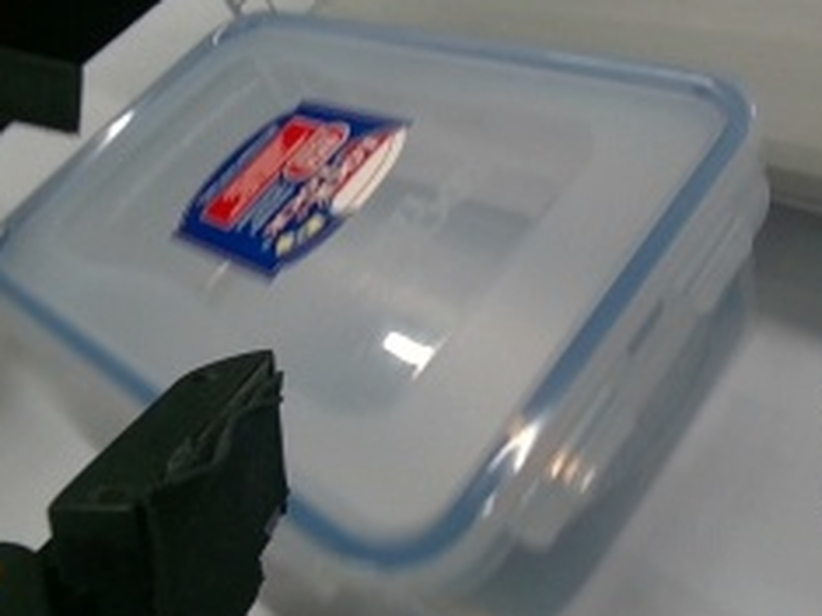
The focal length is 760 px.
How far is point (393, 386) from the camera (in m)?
0.136
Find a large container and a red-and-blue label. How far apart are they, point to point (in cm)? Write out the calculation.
Large container: at (449, 215), depth ≈ 15.5 cm
Red-and-blue label: at (299, 176), depth ≈ 18.1 cm
Offset in the image plane ≈ 4.0 cm
Depth offset = 18.1 - 15.5 = 2.6 cm
Total distance = sqrt(offset in the image plane^2 + depth offset^2) = sqrt(4.0^2 + 2.6^2) = 4.8 cm
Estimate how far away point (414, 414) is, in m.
0.132
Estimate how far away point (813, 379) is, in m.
0.184
